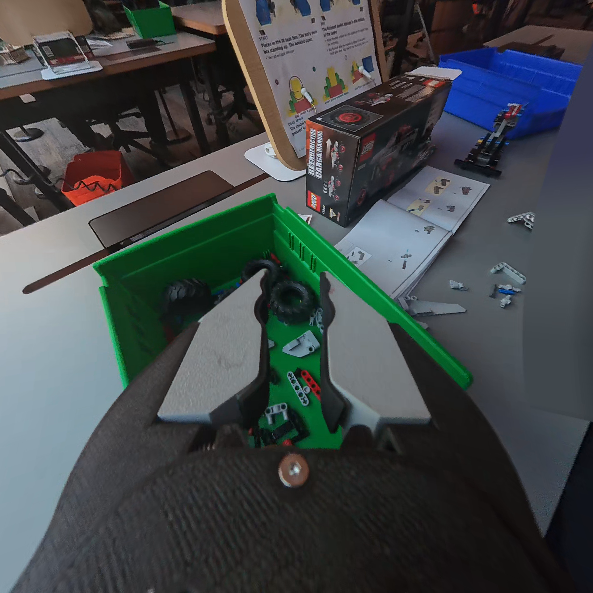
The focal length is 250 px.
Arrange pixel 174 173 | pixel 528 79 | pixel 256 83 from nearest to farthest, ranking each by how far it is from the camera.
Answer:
pixel 256 83, pixel 174 173, pixel 528 79

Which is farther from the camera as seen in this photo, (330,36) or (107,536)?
(330,36)

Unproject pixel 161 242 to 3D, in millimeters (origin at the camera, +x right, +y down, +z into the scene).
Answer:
(-148, -59, 272)

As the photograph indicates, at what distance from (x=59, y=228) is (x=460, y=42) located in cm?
470.0

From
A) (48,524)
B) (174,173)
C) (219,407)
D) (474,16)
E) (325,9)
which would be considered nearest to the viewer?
(219,407)

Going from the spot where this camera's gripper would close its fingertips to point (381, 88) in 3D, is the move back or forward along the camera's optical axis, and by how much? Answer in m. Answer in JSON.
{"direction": "forward", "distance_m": 0.256}

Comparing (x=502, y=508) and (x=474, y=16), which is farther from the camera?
(x=474, y=16)

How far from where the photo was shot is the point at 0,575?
0.196 m

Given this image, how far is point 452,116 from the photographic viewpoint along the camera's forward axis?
670mm

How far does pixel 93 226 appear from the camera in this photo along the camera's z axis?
44.2 centimetres

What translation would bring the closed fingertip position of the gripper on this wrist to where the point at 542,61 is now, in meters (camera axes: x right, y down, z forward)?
(0.616, -0.573, 0.472)

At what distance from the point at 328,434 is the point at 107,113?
2.364 meters

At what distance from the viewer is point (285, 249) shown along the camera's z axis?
0.339 m

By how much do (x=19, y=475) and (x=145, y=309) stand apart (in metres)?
0.183

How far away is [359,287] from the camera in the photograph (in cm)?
24.1

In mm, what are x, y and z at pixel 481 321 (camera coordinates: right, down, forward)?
(234, 32, 316)

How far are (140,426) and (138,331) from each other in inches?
8.46

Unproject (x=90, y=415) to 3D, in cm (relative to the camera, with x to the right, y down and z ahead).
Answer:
(-21.7, 12.6, 26.2)

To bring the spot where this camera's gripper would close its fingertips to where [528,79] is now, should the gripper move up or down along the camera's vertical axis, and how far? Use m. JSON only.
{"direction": "up", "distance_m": 0.555}

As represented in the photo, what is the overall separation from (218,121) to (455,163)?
73.23 inches

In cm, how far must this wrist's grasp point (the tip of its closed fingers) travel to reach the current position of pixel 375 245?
27.5

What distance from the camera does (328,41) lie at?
1.341 feet

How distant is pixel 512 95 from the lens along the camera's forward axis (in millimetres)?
544

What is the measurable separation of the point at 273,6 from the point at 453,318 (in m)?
0.488

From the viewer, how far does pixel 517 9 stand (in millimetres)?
3457

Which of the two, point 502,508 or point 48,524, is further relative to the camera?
point 48,524

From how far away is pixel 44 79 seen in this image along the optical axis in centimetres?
99.8
